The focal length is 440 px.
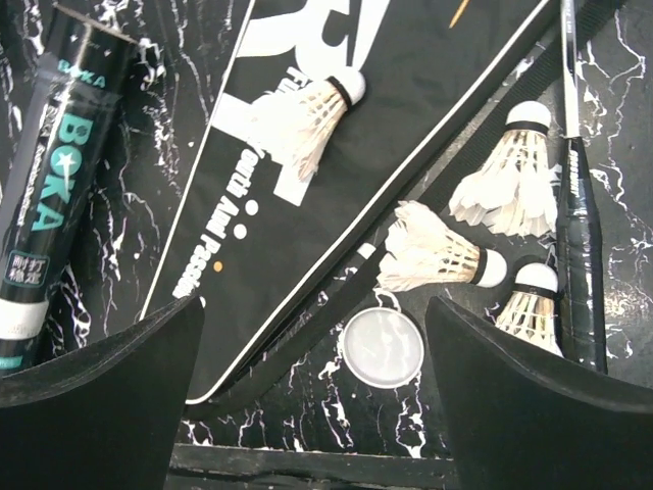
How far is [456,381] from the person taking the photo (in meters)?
0.121

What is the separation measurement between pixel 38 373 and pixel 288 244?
0.917 feet

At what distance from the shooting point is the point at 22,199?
38.9cm

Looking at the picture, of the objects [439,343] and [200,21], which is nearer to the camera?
[439,343]

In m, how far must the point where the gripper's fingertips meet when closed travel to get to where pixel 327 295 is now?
0.221

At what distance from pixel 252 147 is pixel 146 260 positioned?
16.7cm

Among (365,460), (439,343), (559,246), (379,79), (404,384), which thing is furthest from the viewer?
(365,460)

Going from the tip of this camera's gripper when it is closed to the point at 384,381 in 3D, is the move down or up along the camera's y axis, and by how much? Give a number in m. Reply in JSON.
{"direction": "down", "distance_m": 0.089}

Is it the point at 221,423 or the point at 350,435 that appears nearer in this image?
the point at 350,435

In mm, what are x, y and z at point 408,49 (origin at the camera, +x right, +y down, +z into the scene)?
(58, -139, 315)

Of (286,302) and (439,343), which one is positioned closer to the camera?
(439,343)

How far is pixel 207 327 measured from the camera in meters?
0.392

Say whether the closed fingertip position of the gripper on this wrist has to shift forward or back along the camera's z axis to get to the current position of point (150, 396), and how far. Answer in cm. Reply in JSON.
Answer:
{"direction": "back", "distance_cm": 4.4}

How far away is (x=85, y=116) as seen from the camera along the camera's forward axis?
376 mm

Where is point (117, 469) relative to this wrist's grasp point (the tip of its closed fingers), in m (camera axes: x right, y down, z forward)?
(-0.038, 0.024, -0.061)

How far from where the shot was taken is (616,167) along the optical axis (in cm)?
28.9

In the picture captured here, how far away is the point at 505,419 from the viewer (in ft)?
0.293

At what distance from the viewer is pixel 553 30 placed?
29.3 cm

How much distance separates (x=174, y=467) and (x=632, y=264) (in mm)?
454

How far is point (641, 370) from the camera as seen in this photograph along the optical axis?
297mm

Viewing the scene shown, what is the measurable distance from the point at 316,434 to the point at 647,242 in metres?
0.292

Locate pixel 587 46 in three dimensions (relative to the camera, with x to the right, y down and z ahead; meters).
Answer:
(0.168, -0.128, 0.287)

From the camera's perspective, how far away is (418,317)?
344mm

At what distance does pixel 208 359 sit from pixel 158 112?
231 mm

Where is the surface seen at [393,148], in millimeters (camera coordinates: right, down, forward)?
(49, -70, 324)

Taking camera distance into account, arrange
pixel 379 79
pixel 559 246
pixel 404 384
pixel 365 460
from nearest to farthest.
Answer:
1. pixel 559 246
2. pixel 379 79
3. pixel 404 384
4. pixel 365 460

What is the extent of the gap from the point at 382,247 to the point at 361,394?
0.125 meters
